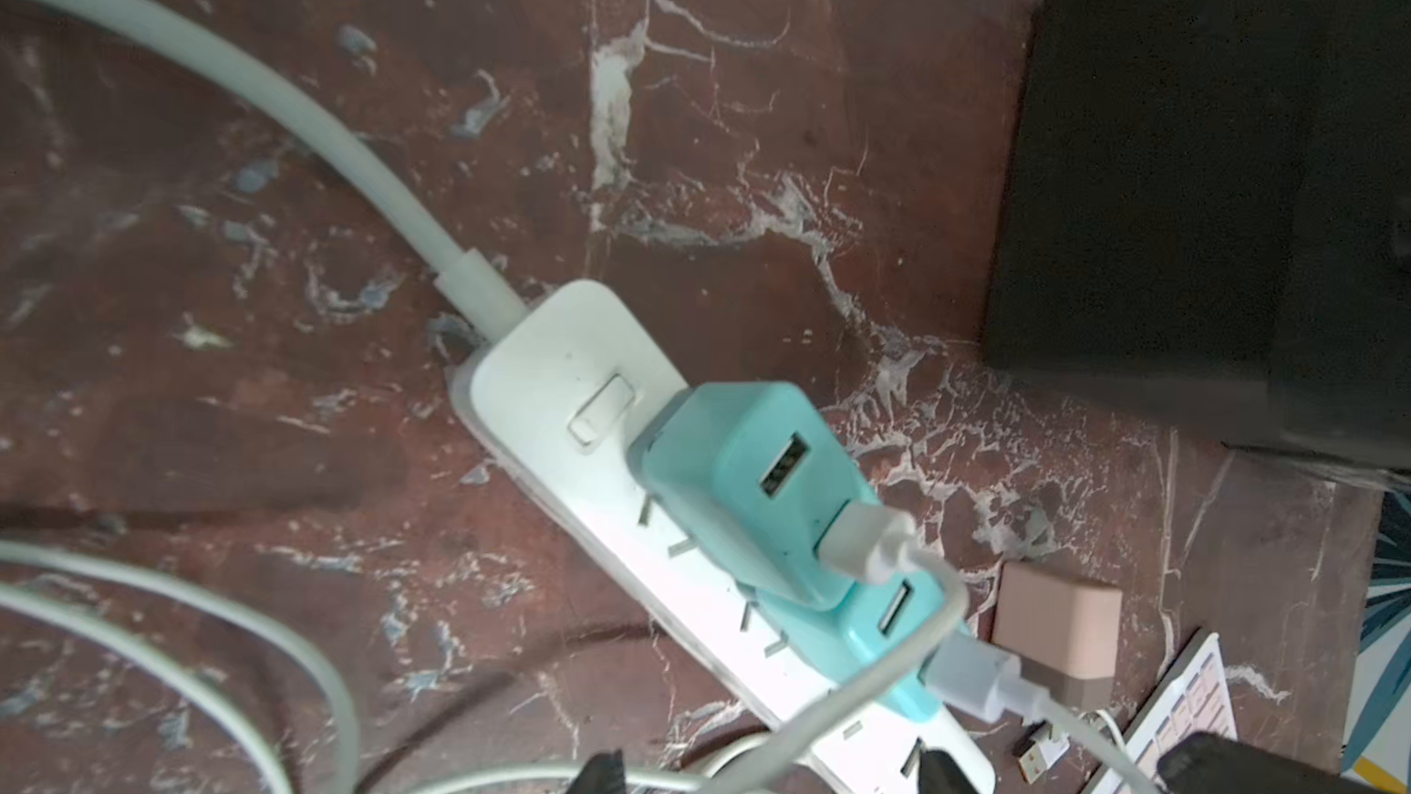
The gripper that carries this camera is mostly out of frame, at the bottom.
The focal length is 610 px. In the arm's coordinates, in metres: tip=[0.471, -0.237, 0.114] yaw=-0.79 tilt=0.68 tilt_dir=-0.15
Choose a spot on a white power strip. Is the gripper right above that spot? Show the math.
White power strip: at (555, 378)
Spot straight below the gripper: (589, 599)
Gap right in the image ≈ -0.014 m
Gap up in the image ≈ 0.057 m
Image right, in the arm's axes = (cos(yaw), sin(yaw)) = (cos(-0.79), sin(-0.79)) = (0.704, -0.710)
Image up, in the arm's axes = (-sin(yaw), cos(yaw)) = (0.710, 0.704)
Move = gap right * image right + gap up * image up = -0.014 * (0.704, -0.710) + 0.057 * (0.710, 0.704) = (0.031, 0.050) m
Target = tip + move = (0.471, -0.237) + (0.031, 0.050) = (0.502, -0.187) m
Length of the move = sqrt(0.031^2 + 0.050^2) = 0.059 m
Lined up (within 0.02 m)? 0.059 >= 0.02, so no
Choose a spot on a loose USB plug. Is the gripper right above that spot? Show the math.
Loose USB plug: at (1040, 753)
Spot straight below the gripper: (589, 599)
Gap right in the image ≈ 0.196 m
Gap up in the image ≈ -0.100 m
Image right, in the arm's axes = (cos(yaw), sin(yaw)) = (cos(-0.79), sin(-0.79)) = (0.704, -0.710)
Image up, in the arm's axes = (-sin(yaw), cos(yaw)) = (0.710, 0.704)
Move = gap right * image right + gap up * image up = 0.196 * (0.704, -0.710) + (-0.100) * (0.710, 0.704) = (0.067, -0.210) m
Target = tip + move = (0.471, -0.237) + (0.067, -0.210) = (0.538, -0.447) m
Length of the move = sqrt(0.067^2 + (-0.210)^2) = 0.220 m
Lined up (within 0.02 m)? 0.220 >= 0.02, so no
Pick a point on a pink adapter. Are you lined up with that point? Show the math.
Pink adapter: at (1054, 632)
Spot straight below the gripper: (589, 599)
Gap right in the image ≈ 0.165 m
Gap up in the image ≈ -0.034 m
Image right, in the arm's axes = (cos(yaw), sin(yaw)) = (cos(-0.79), sin(-0.79)) = (0.704, -0.710)
Image up, in the arm's axes = (-sin(yaw), cos(yaw)) = (0.710, 0.704)
Move = gap right * image right + gap up * image up = 0.165 * (0.704, -0.710) + (-0.034) * (0.710, 0.704) = (0.092, -0.141) m
Target = tip + move = (0.471, -0.237) + (0.092, -0.141) = (0.563, -0.378) m
Length of the move = sqrt(0.092^2 + (-0.141)^2) = 0.168 m
Lined up (within 0.02 m)? 0.168 >= 0.02, so no
